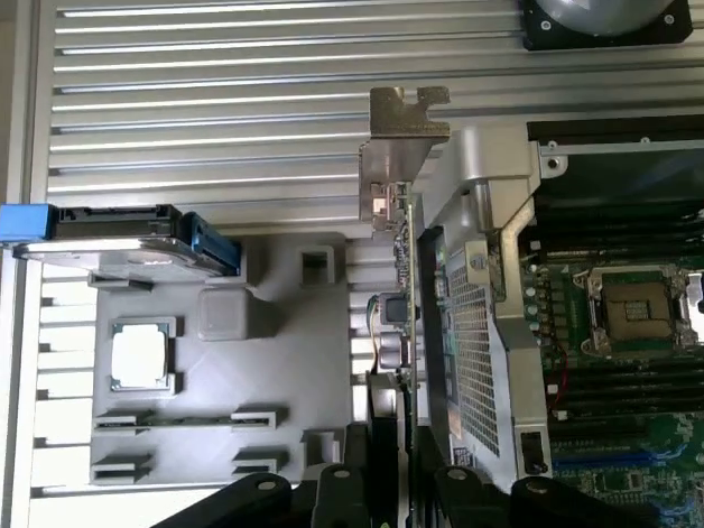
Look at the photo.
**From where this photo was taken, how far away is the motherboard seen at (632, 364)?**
36.0 cm

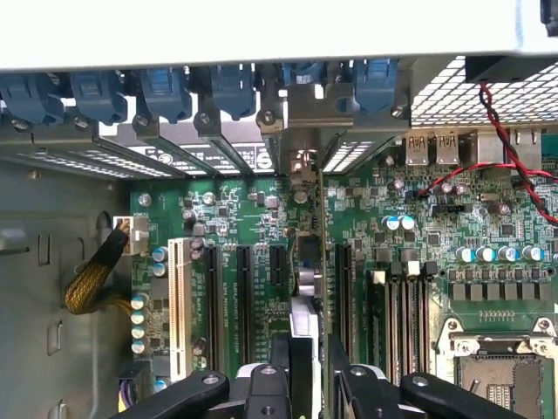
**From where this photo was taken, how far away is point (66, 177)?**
17.2 cm

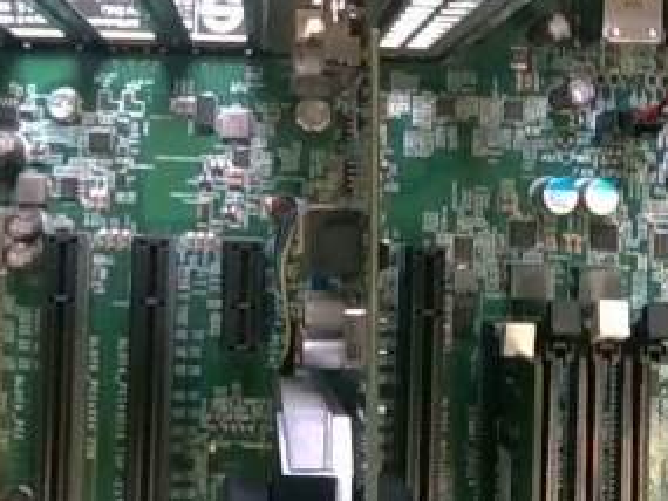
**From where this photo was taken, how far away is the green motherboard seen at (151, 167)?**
21.3 cm

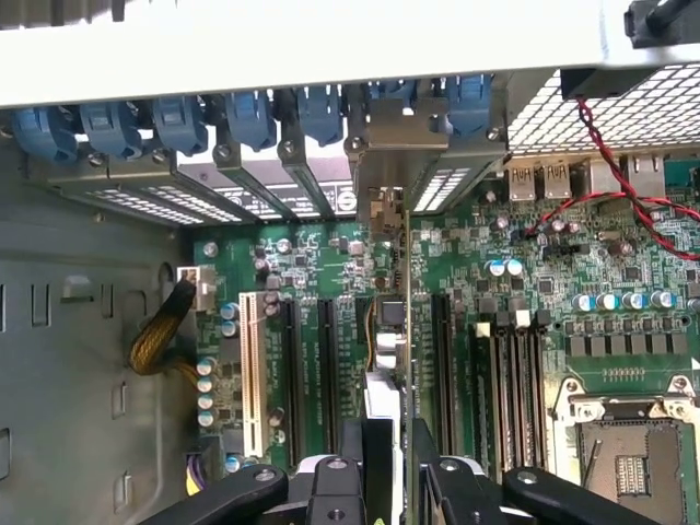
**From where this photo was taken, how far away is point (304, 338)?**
23.9 cm

